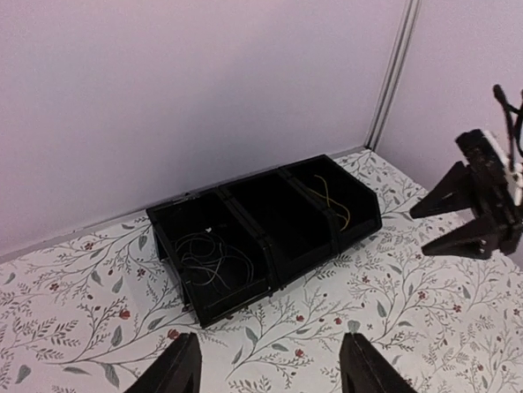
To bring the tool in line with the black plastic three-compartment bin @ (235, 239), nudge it left.
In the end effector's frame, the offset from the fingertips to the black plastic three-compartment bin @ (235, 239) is 53 mm left, 169 mm down and 319 mm forward.
